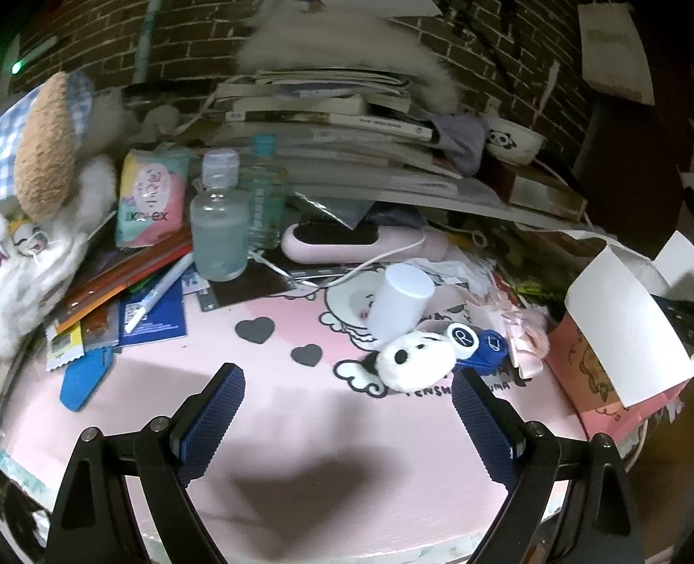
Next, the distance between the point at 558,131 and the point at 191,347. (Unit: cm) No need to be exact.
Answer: 92 cm.
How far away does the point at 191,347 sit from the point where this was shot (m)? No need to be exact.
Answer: 0.16 m.
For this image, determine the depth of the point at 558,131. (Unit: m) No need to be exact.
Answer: 0.53 m.
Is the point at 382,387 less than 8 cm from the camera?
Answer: No.
